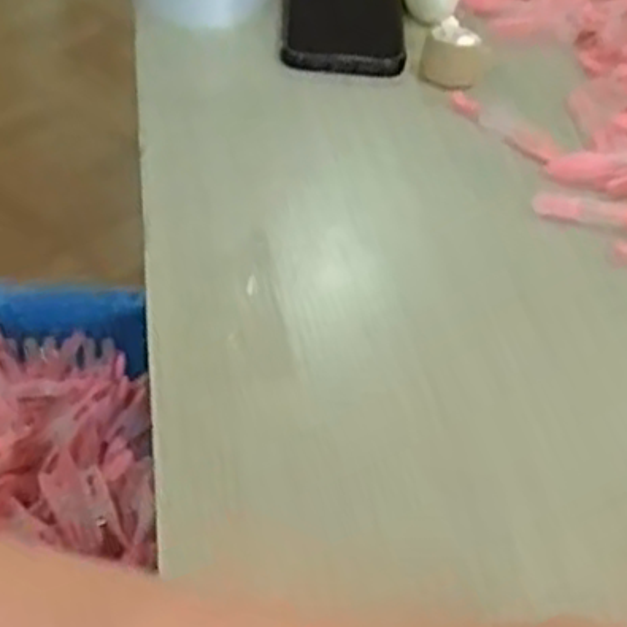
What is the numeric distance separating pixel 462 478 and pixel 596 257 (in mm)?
153

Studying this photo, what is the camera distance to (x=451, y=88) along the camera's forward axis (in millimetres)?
620

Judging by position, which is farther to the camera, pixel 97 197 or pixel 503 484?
pixel 97 197

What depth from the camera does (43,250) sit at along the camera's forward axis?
5.245 ft

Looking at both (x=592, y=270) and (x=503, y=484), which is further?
(x=592, y=270)

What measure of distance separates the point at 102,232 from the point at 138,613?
4.412 ft

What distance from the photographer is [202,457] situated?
41.9 cm

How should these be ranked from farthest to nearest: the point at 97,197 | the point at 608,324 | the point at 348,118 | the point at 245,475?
the point at 97,197 > the point at 348,118 > the point at 608,324 > the point at 245,475

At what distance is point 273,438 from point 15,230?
1.25 meters

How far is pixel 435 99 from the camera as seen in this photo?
618mm

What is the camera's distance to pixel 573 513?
16.40 inches

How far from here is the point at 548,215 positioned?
542 millimetres

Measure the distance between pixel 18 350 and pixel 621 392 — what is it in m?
0.63

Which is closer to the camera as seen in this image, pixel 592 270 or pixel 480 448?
pixel 480 448

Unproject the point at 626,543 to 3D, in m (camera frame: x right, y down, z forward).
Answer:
(0.114, 0.084, 0.405)

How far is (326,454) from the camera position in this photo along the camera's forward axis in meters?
0.43

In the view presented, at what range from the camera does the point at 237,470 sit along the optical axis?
0.42 meters

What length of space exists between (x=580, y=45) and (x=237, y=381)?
372 mm

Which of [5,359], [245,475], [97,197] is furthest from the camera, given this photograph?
[97,197]

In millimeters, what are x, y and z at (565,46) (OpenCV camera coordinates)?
(159, -169, 686)

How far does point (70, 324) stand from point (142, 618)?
68.2 cm

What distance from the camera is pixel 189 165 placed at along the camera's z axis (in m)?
0.54

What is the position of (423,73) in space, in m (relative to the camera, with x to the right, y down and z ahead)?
(0.064, -0.141, 0.633)
